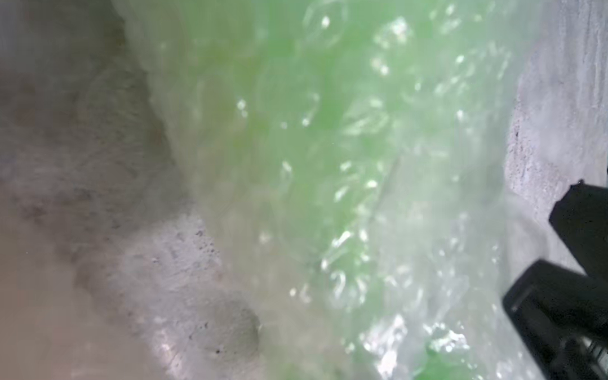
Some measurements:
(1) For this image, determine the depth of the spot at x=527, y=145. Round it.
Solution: About 24 centimetres.
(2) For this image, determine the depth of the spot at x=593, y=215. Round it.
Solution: About 12 centimetres.
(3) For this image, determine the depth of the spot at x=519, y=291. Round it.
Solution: About 9 centimetres.
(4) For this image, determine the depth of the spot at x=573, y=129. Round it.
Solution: About 28 centimetres.
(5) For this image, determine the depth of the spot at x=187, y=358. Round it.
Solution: About 13 centimetres.
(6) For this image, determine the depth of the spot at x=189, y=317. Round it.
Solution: About 13 centimetres.
